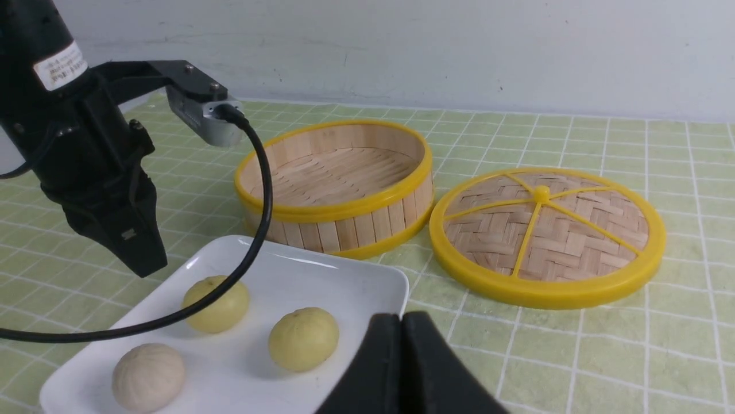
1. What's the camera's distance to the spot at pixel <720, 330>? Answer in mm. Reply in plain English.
The spot at pixel <720, 330> is at a depth of 402 mm.
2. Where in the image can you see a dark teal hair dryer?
This photo doesn't show any dark teal hair dryer.
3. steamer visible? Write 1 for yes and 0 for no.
1
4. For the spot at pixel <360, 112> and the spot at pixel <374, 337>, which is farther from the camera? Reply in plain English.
When the spot at pixel <360, 112> and the spot at pixel <374, 337> are compared by camera distance, the farther is the spot at pixel <360, 112>.
